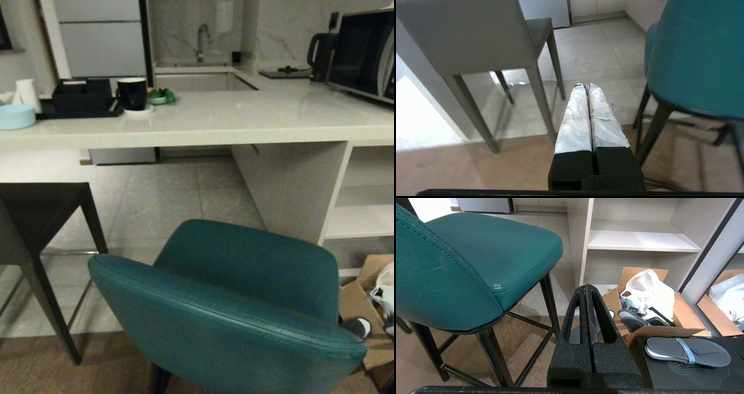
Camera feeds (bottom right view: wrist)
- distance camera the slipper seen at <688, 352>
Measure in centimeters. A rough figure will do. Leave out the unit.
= 60
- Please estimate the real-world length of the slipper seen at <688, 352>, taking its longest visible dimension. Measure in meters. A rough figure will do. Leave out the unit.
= 0.29
